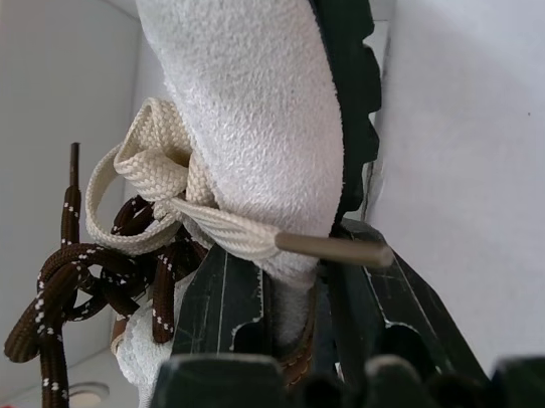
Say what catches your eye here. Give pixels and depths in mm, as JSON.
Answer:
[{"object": "shoe", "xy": [250, 88], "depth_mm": 61}]

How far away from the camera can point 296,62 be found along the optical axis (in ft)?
0.20

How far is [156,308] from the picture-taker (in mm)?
95

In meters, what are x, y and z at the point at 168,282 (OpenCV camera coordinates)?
(-0.026, 0.020, 0.098)

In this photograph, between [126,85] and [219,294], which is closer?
[219,294]

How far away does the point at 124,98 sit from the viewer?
0.787 ft

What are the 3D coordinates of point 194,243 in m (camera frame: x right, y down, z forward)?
(-0.020, 0.010, 0.104)

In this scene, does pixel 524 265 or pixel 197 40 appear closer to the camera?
pixel 197 40

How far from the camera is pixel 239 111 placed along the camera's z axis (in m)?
0.06

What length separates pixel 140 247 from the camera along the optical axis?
0.327 feet

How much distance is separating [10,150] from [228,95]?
0.531 feet

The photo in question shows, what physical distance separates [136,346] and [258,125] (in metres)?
0.07

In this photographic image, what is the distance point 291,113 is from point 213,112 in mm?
12

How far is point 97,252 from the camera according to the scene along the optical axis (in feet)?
0.32

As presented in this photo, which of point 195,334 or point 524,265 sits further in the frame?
point 524,265

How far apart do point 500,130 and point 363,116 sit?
114 millimetres

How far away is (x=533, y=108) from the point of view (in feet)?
0.51

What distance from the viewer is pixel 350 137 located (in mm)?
75
